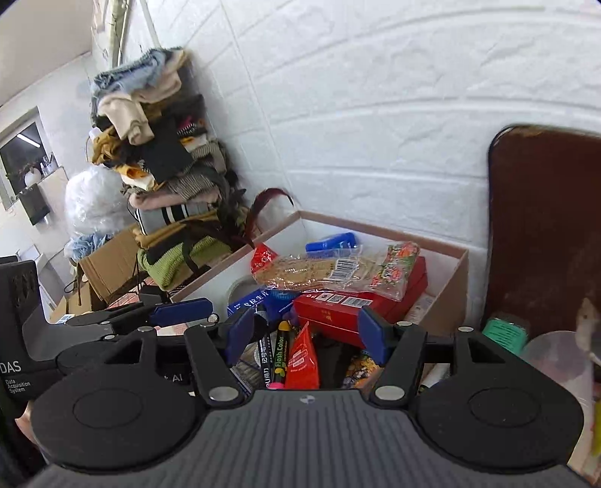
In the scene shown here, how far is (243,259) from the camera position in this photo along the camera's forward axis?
44.6cm

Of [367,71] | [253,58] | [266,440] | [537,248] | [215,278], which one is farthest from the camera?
[215,278]

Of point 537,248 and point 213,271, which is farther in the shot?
point 213,271

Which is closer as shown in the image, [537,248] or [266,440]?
[266,440]

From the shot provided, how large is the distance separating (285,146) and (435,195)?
242 mm

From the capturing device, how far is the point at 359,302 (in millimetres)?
270

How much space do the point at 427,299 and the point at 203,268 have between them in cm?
46.7

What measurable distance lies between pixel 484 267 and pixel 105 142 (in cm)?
64.8

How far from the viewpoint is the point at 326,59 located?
268 millimetres

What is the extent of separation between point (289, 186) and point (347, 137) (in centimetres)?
17.3

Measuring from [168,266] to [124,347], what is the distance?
0.499 m

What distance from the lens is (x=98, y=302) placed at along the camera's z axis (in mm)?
921

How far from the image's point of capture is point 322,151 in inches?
14.47

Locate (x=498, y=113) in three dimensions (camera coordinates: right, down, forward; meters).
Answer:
(0.163, -0.109, 0.173)

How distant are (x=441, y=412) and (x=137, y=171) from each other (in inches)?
23.05

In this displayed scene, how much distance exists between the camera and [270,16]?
0.274 m

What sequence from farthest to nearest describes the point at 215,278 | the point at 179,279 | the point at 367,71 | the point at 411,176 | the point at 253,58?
1. the point at 179,279
2. the point at 215,278
3. the point at 253,58
4. the point at 411,176
5. the point at 367,71

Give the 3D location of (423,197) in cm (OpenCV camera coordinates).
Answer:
(13.5, -5.2, 28.9)

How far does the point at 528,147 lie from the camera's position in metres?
0.158

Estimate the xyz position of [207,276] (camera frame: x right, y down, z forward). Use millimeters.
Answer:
(-143, 50, 414)

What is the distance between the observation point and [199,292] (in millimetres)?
410

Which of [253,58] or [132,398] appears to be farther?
[253,58]

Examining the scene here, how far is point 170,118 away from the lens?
0.472 metres
